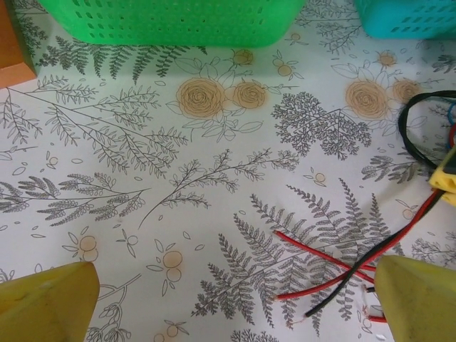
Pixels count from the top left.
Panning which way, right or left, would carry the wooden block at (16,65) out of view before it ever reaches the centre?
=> right
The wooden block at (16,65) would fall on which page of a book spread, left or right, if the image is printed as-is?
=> left
